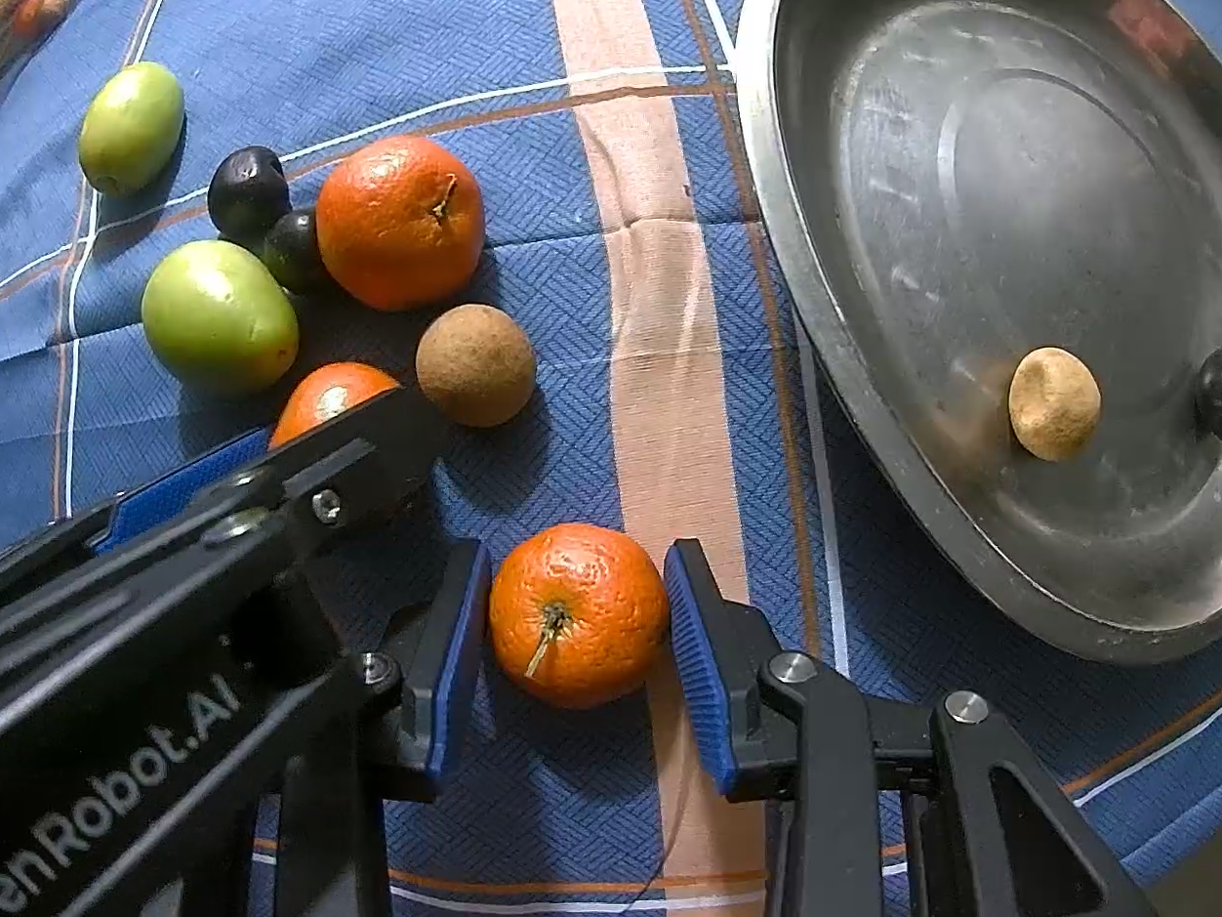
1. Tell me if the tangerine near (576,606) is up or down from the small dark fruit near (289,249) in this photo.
Down.
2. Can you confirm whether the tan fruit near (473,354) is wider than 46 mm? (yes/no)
No.
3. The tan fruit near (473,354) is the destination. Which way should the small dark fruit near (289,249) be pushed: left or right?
Right.
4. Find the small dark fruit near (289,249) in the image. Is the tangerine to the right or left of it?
Right.
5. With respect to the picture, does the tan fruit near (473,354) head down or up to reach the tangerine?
Down.
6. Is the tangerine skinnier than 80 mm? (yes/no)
Yes.
